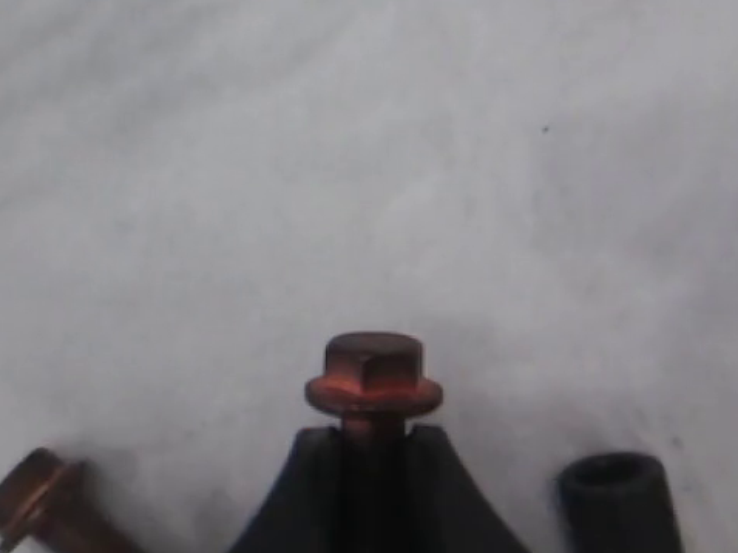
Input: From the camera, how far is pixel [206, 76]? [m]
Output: roughly 0.130 metres
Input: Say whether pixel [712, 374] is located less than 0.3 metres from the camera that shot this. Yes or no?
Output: yes
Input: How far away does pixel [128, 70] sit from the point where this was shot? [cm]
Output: roughly 13.0 centimetres
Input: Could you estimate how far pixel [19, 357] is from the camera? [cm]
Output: roughly 14.0 centimetres
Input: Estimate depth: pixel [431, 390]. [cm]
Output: roughly 10.5 centimetres
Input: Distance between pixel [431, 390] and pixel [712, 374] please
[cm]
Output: roughly 6.2 centimetres
